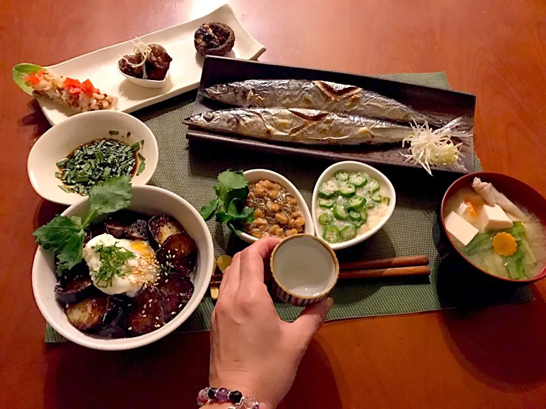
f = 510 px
Input: What's the distance to the dark rectangular serving plate seen at (x=359, y=152) from the camera position?
A. 61 inches
B. 37 inches
C. 22 inches
Output: C.
Input: What's the distance to the wooden chopstick seen at (x=375, y=268) from the camera position?
A. 19 inches
B. 12 inches
C. 31 inches
Output: A.
Input: What's the distance to the white rectangular plate seen at (x=177, y=69) from the camera position?
A. 16 inches
B. 11 inches
C. 24 inches
Output: C.
Input: What's the distance to the green woven placemat seen at (x=304, y=174) from the camera position?
A. 10 inches
B. 21 inches
Output: B.
Input: Need to know how long the wooden chopstick seen at (x=375, y=268) is before moving on.
A. 4 inches
B. 8 inches
C. 39 inches
D. 18 inches
Output: B.
